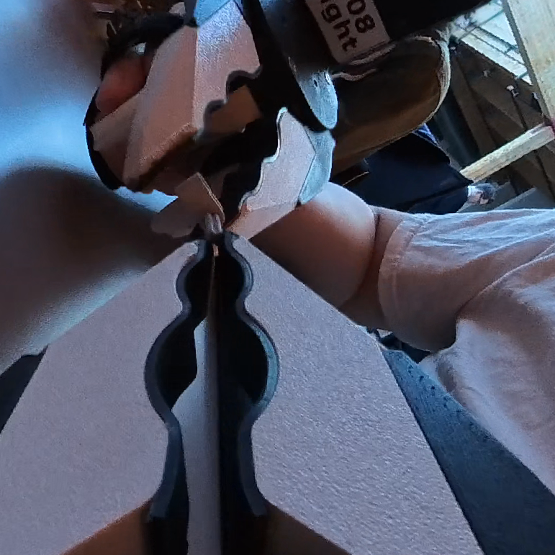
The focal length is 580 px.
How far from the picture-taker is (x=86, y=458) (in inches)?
2.92

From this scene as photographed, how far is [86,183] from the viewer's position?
0.933 ft

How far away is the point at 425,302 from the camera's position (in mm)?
447

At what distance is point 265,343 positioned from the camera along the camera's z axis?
9.8cm

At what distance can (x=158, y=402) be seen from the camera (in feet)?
0.276

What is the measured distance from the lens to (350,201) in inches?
18.91

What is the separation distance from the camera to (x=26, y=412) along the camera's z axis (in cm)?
8.0
